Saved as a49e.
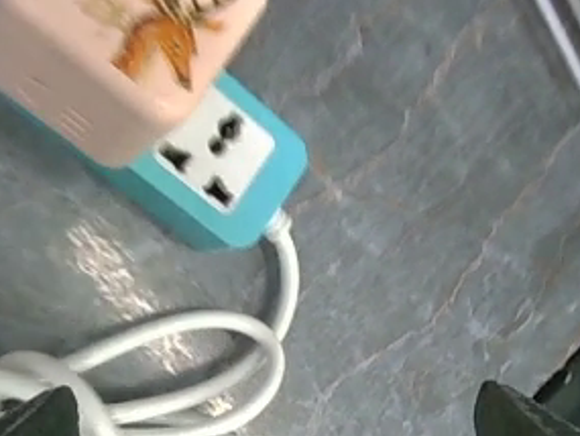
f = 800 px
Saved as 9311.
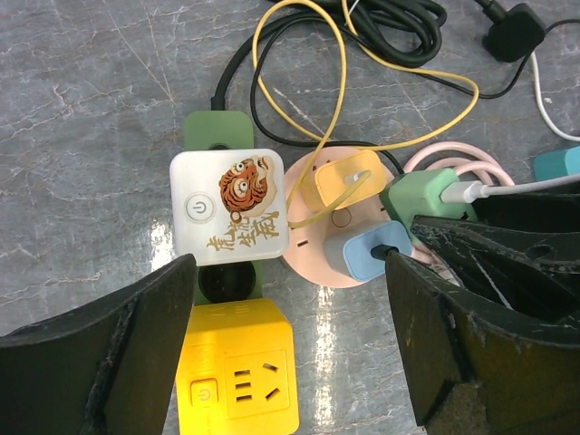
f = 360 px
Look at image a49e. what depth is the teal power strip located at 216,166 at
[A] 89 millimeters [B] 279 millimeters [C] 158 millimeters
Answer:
[B] 279 millimeters
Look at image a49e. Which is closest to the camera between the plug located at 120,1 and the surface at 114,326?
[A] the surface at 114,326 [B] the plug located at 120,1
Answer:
[B] the plug located at 120,1
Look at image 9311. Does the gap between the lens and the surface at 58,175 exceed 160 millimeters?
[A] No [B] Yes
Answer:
[B] Yes
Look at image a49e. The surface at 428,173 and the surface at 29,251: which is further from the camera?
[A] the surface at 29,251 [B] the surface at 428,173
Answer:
[B] the surface at 428,173
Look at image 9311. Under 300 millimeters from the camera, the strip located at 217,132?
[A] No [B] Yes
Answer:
[B] Yes
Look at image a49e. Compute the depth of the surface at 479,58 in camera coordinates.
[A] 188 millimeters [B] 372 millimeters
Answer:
[B] 372 millimeters
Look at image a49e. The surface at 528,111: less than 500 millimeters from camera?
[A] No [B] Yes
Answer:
[B] Yes
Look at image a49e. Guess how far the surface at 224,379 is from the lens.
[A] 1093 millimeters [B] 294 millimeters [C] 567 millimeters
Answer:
[B] 294 millimeters
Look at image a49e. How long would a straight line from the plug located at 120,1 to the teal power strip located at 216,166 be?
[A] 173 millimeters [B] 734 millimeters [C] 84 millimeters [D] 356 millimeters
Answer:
[C] 84 millimeters
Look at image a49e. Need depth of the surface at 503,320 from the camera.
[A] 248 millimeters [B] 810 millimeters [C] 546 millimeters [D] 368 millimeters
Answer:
[D] 368 millimeters
